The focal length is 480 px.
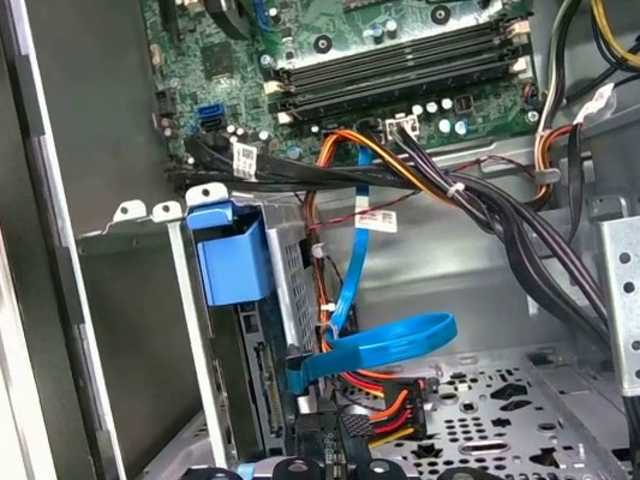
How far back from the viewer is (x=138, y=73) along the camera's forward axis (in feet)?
1.01

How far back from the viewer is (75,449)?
7.27 inches

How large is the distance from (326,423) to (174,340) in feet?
0.57

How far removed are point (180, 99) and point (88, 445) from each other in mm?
233

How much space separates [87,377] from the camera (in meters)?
0.19

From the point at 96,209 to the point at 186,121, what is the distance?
13.3 centimetres

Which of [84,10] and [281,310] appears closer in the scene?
[281,310]

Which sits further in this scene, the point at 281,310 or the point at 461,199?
the point at 461,199

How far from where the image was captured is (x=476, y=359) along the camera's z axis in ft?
1.09

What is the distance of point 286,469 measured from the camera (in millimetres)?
110

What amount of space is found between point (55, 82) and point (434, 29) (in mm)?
221

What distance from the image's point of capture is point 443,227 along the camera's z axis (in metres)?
0.33

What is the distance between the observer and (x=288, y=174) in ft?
0.84

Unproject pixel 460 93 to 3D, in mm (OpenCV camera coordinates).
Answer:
(87, -91, 302)

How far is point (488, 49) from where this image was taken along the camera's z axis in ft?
0.96

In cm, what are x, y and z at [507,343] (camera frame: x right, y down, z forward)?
(12.8, 7.1, 32.8)

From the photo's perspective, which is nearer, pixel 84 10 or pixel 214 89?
pixel 84 10
